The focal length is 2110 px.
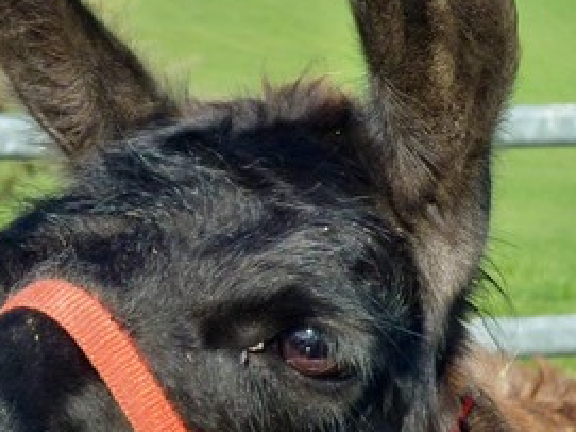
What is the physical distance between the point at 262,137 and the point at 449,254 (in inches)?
10.9

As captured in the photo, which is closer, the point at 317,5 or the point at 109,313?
the point at 109,313

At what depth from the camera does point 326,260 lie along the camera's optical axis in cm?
244

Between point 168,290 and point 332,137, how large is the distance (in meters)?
0.40

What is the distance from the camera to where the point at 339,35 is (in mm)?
30028

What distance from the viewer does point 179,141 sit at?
2635mm

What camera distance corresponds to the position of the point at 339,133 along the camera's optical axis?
2686 mm

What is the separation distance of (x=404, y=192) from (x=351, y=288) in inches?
7.6

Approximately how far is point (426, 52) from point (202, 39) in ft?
87.6

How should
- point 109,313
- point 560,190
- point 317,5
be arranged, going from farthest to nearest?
point 317,5 > point 560,190 > point 109,313

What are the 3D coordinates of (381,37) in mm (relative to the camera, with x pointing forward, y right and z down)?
(2513, 111, -211)

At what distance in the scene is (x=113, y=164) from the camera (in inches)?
103

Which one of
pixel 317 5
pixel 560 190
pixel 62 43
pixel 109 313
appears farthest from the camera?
pixel 317 5

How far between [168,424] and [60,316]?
17 centimetres

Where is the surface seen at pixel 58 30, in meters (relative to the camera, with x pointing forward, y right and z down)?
(2.86, -0.31, -0.25)

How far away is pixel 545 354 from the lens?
562 cm

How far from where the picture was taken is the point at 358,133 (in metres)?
2.66

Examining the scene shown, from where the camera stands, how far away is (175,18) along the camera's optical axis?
30.9 m

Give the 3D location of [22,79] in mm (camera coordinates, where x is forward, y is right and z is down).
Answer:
(2896, -365, -187)

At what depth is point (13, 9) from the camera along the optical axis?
2843mm

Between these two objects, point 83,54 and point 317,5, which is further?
point 317,5

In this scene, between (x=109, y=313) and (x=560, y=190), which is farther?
(x=560, y=190)

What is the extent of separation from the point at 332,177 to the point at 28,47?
53cm
